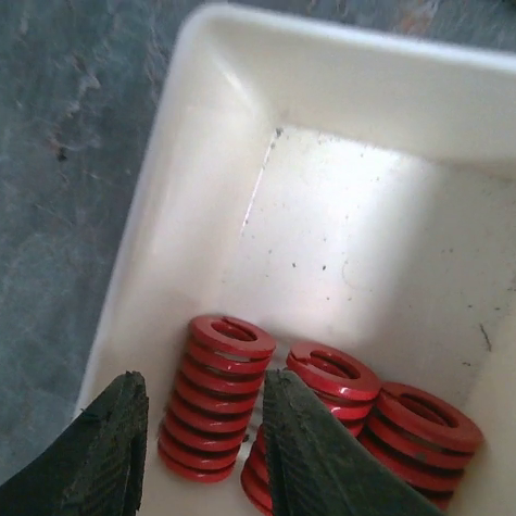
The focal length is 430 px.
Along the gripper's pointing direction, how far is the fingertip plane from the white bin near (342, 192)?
76 mm

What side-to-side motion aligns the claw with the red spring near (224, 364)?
Right: 4 mm

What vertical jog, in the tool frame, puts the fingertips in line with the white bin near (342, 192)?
Up: 30 mm

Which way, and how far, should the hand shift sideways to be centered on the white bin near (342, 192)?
Right: 46 mm

